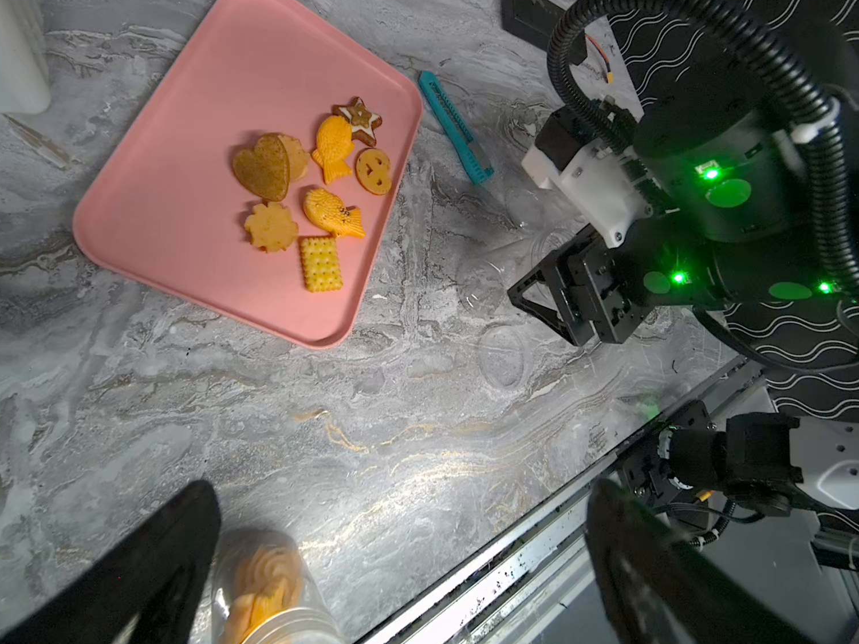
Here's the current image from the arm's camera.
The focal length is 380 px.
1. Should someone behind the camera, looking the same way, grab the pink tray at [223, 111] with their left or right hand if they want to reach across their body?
right
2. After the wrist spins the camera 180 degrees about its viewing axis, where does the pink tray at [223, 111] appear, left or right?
right
